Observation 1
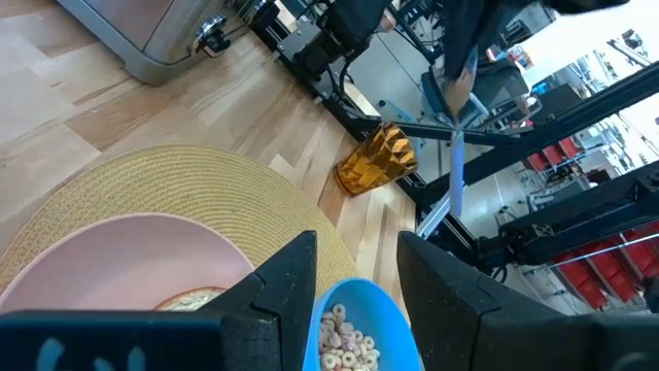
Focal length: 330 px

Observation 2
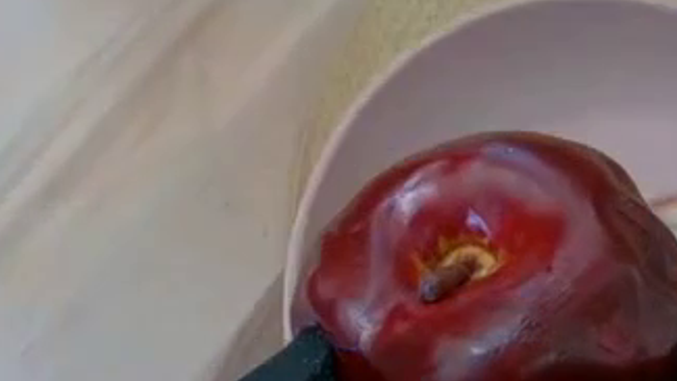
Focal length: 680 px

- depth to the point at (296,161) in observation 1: 50.0 centimeters
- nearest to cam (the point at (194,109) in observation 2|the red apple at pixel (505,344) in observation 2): the red apple at pixel (505,344) in observation 2
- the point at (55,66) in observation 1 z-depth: 30.5 centimeters
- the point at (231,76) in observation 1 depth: 48.3 centimeters
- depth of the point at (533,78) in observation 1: 415.8 centimeters
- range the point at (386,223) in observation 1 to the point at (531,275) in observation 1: 449.4 centimeters
